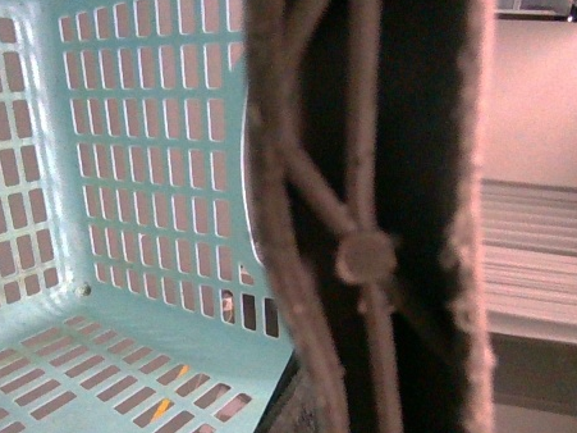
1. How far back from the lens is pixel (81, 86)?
Estimated at 31.3 centimeters.
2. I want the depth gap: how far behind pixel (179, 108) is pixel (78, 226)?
Pixel (78, 226) is farther by 4.7 centimeters.
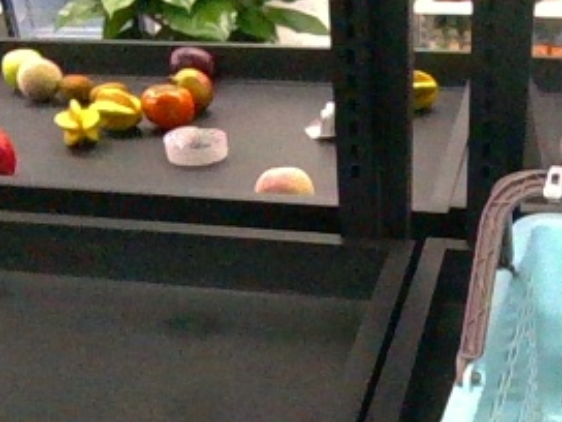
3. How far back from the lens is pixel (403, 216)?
Estimated at 93.9 centimeters.
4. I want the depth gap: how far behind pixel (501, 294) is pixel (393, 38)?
Pixel (393, 38) is farther by 33.0 centimeters.
